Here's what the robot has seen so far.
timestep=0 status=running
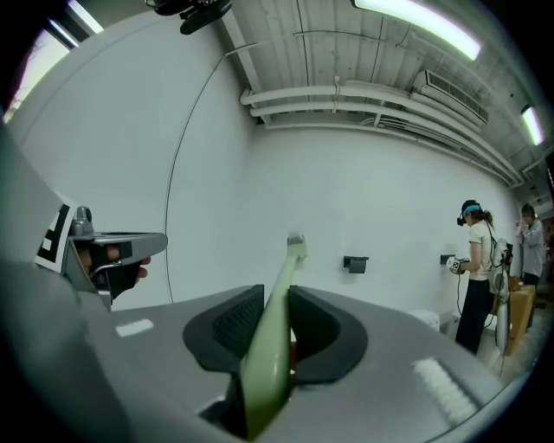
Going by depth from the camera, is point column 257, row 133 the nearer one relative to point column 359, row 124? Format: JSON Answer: {"value": false}
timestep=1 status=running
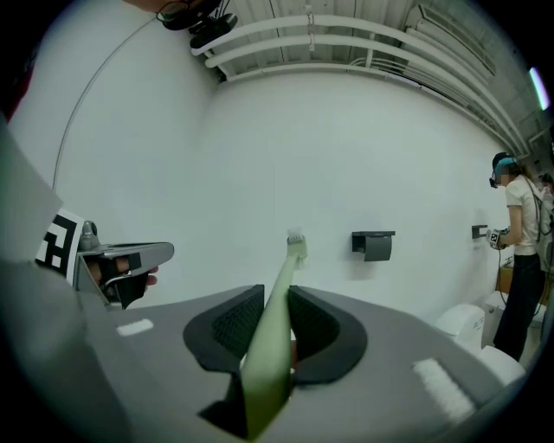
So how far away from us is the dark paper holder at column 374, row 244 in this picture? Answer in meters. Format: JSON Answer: {"value_m": 0.47}
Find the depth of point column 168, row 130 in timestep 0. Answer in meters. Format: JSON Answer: {"value_m": 0.53}
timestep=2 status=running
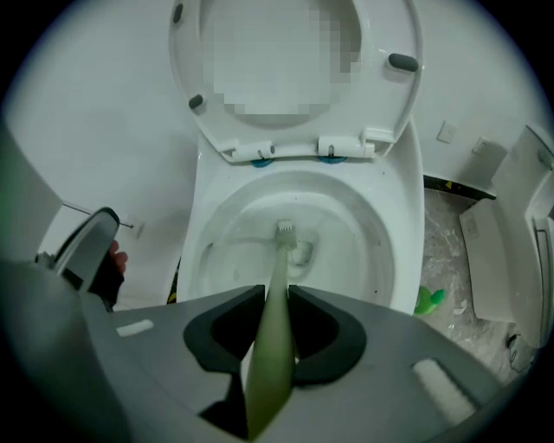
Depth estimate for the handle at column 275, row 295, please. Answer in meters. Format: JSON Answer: {"value_m": 0.11}
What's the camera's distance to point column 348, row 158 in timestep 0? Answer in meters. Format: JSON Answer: {"value_m": 1.21}
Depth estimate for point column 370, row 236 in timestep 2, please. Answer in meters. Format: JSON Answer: {"value_m": 0.19}
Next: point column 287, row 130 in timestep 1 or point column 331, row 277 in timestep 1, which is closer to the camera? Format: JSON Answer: {"value": "point column 331, row 277 in timestep 1"}
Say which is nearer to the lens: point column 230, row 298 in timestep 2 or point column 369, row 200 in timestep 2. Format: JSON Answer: {"value": "point column 230, row 298 in timestep 2"}
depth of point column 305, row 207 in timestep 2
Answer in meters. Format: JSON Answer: {"value_m": 0.28}
